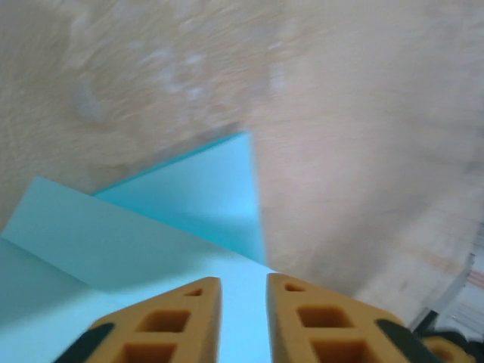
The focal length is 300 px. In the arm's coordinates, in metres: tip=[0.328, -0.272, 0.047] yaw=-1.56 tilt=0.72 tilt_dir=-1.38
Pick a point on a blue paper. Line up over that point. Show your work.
Blue paper: pixel (202, 192)
Going straight down, the gripper lands at: (192, 249)
Error right in the picture ≈ 0.004 m
Error up in the picture ≈ 0.024 m
Picture right, in the arm's axes = (cos(yaw), sin(yaw)) = (cos(-1.56), sin(-1.56)) = (0.011, -1.000)
Picture up, in the arm's axes = (-sin(yaw), cos(yaw)) = (1.000, 0.011)
Move = error right × picture right + error up × picture up = 0.004 × (0.011, -1.000) + 0.024 × (1.000, 0.011) = (0.024, -0.004) m
Target = tip + move = (0.328, -0.272) + (0.024, -0.004) = (0.352, -0.276) m
Length of the move = √(0.024² + (-0.004)²) = 0.024 m
Lined up before moving (within 0.02 m)? 0.024 ≥ 0.02, so no
